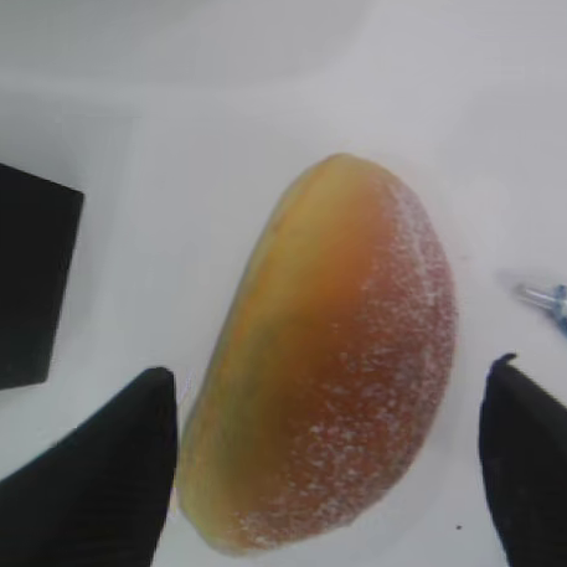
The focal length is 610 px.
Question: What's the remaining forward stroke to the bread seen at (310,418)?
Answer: About 1.9 cm

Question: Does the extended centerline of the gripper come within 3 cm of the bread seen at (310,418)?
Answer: Yes

